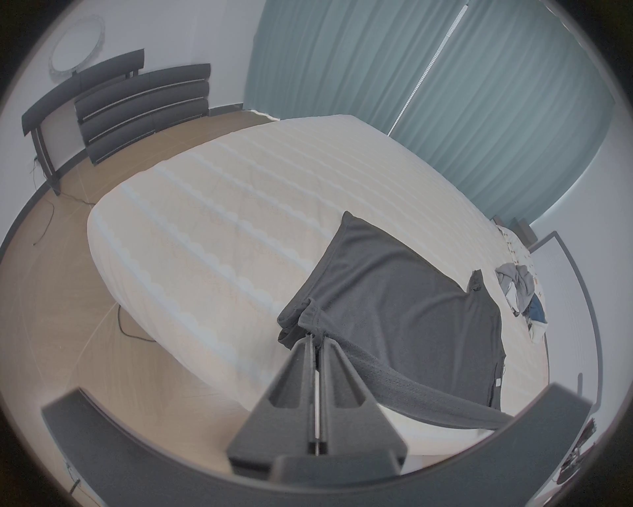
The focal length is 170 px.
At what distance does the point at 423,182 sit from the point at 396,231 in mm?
515

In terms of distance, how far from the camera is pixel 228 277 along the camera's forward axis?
0.205 meters

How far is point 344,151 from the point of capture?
0.543 meters

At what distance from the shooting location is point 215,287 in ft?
0.632

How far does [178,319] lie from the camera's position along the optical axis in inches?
6.30

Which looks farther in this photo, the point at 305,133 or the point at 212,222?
the point at 305,133

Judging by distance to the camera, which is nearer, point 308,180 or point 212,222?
point 212,222

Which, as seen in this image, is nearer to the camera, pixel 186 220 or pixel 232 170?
pixel 186 220

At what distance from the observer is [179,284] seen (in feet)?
0.583

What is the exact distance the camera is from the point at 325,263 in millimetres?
264

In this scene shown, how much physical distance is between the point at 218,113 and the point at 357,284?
2.335m

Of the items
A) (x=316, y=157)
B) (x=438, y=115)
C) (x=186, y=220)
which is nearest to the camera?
(x=186, y=220)

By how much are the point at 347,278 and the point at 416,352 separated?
0.547ft

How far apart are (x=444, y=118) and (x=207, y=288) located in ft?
5.805

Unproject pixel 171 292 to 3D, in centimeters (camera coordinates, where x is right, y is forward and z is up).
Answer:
(-17.7, 16.9, -4.8)

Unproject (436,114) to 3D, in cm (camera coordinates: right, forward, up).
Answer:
(95.7, 93.9, 111.2)

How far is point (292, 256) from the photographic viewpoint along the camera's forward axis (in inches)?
9.99

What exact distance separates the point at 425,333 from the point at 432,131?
1591 mm

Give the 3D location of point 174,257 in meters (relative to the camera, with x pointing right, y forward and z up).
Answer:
(-0.190, 0.191, -0.005)

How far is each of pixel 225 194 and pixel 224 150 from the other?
0.163 meters

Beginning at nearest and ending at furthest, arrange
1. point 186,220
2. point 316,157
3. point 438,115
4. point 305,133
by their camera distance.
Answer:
point 186,220
point 316,157
point 305,133
point 438,115

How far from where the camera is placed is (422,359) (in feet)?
0.731

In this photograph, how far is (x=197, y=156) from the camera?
0.991 feet
